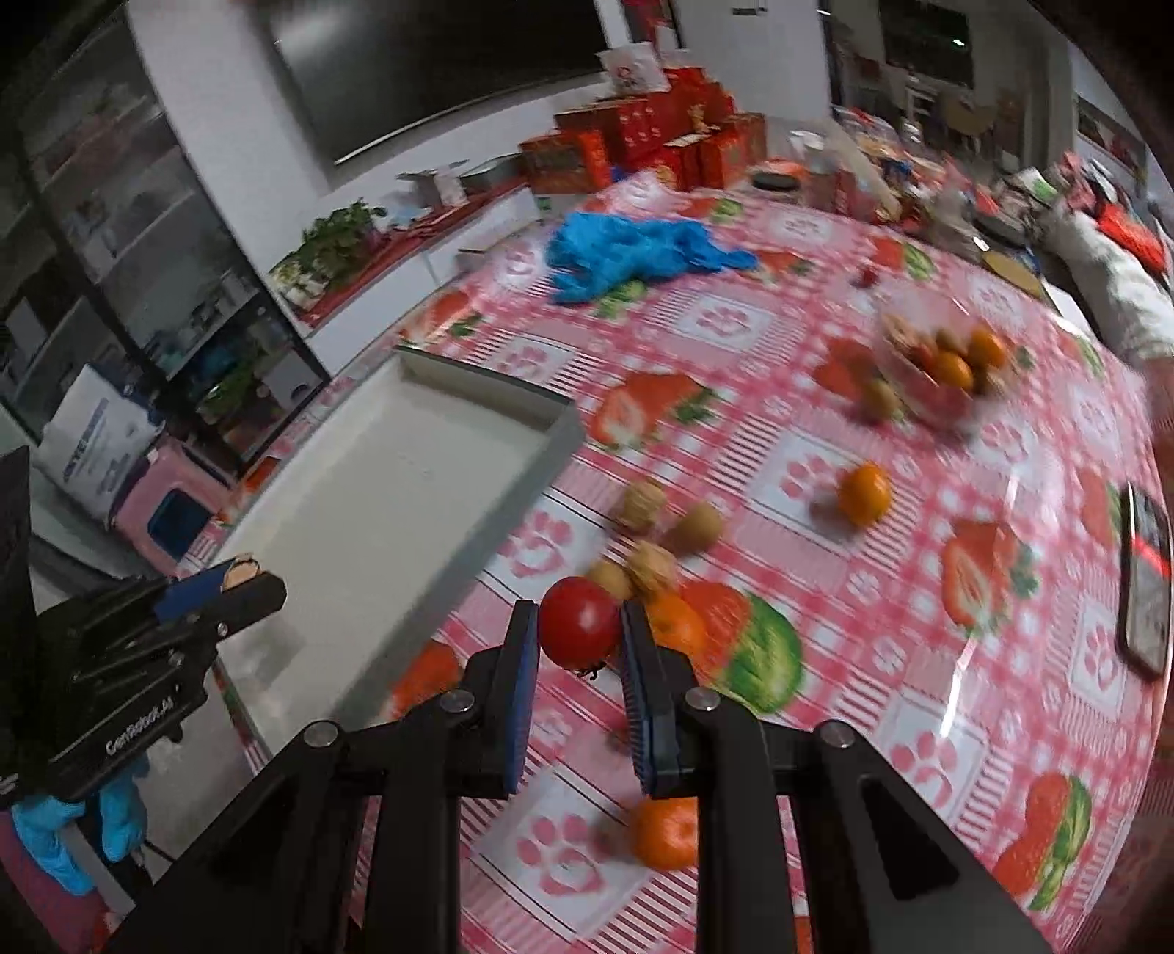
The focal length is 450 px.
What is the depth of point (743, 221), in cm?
44.6
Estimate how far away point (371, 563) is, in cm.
28.1
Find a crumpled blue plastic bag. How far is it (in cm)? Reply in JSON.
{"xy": [639, 250], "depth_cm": 37.7}
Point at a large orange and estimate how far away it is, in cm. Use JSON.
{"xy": [676, 624], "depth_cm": 18.9}
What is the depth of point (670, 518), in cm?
25.3
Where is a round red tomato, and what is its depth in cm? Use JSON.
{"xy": [580, 622], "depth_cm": 10.5}
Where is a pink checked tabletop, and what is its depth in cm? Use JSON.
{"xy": [918, 661], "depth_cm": 17.0}
